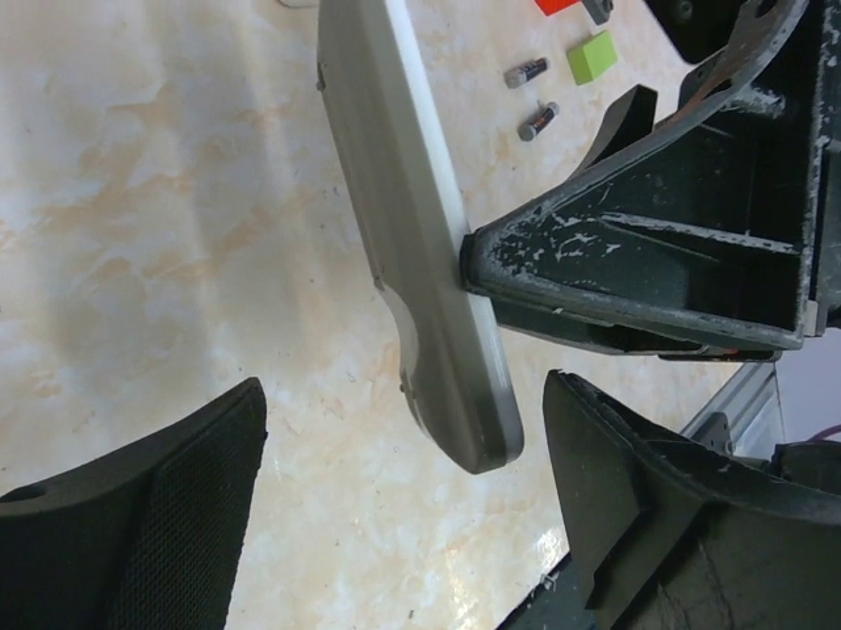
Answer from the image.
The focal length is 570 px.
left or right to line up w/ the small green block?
right
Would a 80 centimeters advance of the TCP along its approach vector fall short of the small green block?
nope
